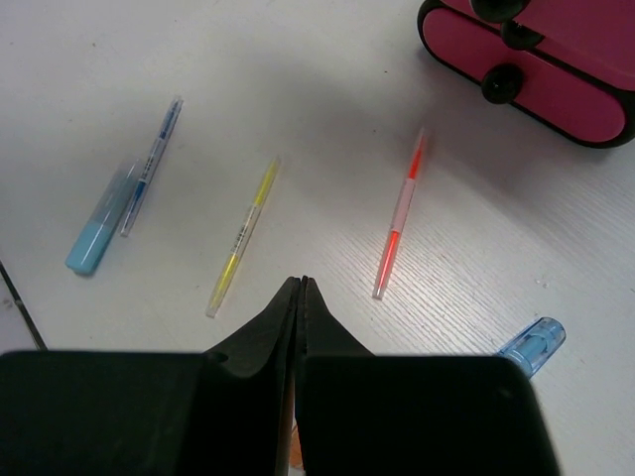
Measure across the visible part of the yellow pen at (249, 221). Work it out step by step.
True span ≈ 15.0 cm
Edge pixels: (209, 315), (277, 159)
Span in pixels = √((277 − 209)² + (315 − 159)²) = 170 px
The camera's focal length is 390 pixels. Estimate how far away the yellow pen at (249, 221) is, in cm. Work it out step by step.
Depth = focal length × true span / span in pixels = 390 × 15.0 / 170 = 34.4 cm
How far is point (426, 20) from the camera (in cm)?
33.4
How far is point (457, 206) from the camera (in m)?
0.316
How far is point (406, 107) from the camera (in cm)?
35.4
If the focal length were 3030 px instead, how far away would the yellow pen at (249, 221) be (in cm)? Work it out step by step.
Depth = focal length × true span / span in pixels = 3030 × 15.0 / 170 = 267.4 cm
